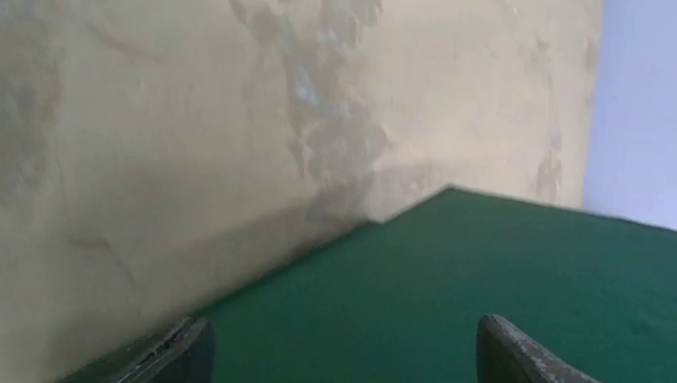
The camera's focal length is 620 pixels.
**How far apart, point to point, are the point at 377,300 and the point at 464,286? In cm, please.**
4 centimetres.

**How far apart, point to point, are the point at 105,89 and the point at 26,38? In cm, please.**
3 centimetres.

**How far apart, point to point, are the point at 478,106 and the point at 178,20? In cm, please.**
31 centimetres.

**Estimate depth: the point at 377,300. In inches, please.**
11 inches.

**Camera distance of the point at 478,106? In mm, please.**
516 millimetres.

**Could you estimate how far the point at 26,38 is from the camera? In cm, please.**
22 centimetres.

